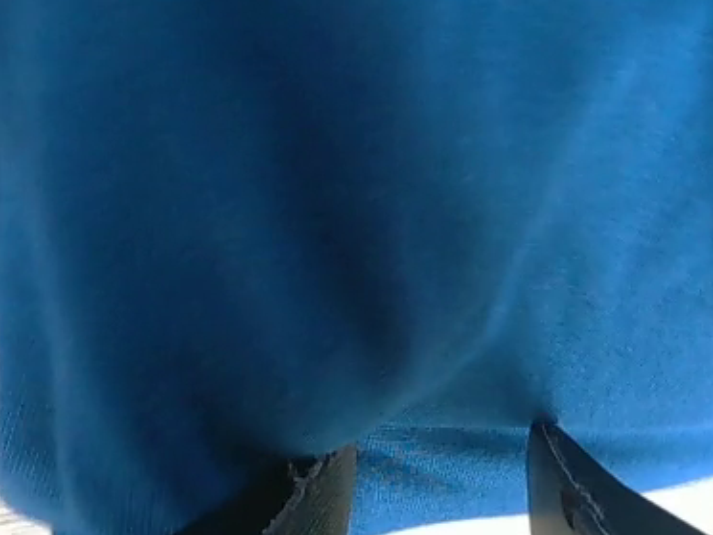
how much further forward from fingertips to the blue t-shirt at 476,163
approx. 0.016 m
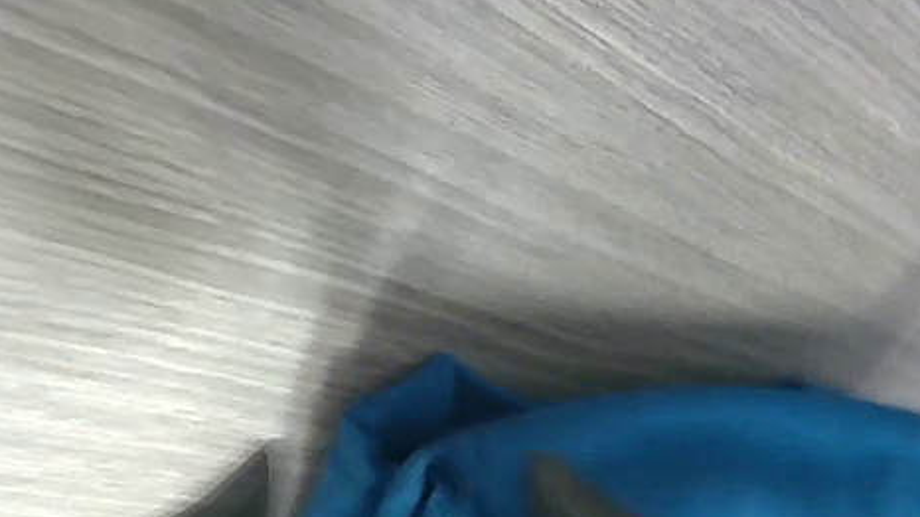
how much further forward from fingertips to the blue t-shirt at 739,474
approx. 0.024 m
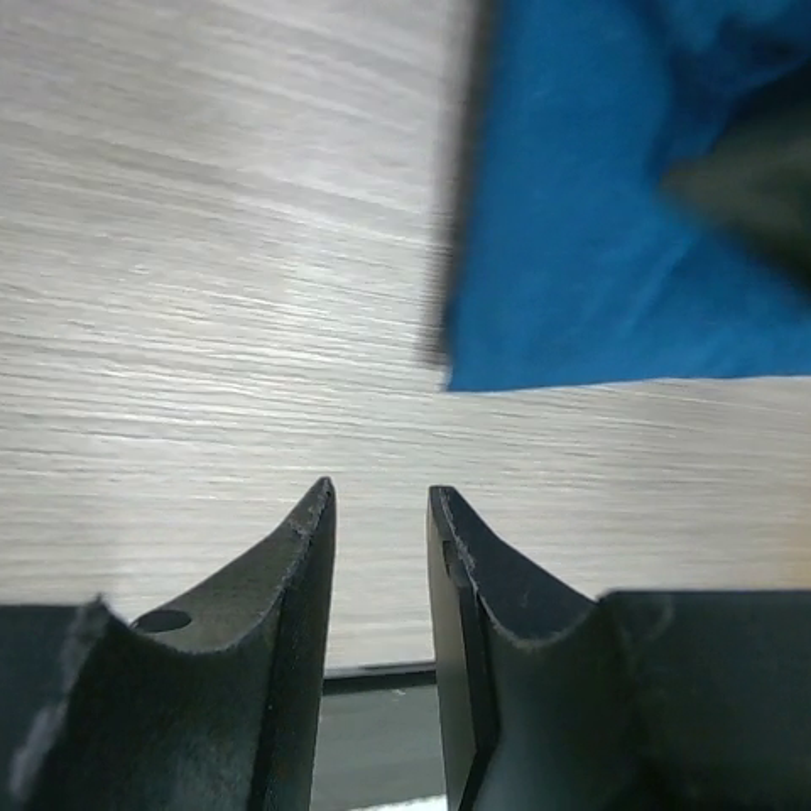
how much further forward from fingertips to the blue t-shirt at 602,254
approx. 0.127 m
